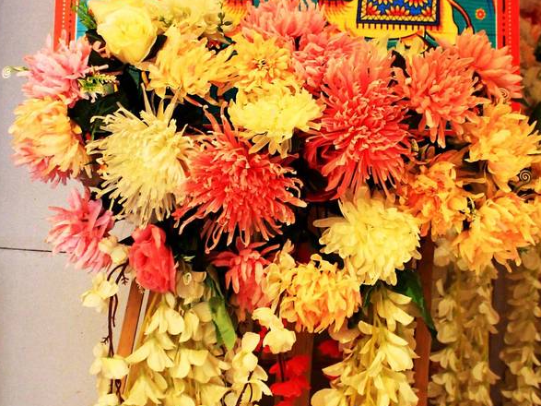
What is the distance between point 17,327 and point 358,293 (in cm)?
100

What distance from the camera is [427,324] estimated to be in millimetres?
994

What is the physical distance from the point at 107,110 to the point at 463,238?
0.49m

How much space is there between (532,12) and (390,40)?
87 cm

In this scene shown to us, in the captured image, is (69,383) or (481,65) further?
(69,383)

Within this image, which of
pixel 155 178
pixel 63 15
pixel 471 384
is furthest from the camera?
pixel 471 384

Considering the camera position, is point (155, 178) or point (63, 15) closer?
point (155, 178)

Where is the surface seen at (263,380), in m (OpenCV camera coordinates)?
(-0.01, 0.23, 0.97)

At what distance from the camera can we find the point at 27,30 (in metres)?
1.62

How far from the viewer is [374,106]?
90 centimetres

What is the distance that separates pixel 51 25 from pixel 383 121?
3.21 feet

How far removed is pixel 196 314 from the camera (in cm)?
99

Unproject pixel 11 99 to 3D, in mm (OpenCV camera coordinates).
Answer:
(-563, -225, 1642)

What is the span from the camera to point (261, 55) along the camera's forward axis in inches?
36.9

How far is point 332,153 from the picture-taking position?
0.94 metres

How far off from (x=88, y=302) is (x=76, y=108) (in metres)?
0.25

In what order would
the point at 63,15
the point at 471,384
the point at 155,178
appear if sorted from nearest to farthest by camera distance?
1. the point at 155,178
2. the point at 63,15
3. the point at 471,384

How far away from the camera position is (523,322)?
157 cm

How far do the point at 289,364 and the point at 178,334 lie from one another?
0.52ft

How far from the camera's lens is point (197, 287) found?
99cm

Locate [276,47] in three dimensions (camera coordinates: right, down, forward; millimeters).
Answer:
(7, -198, 943)

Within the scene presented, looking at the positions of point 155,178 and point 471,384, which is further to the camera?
point 471,384

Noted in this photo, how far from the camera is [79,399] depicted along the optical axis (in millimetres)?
1622
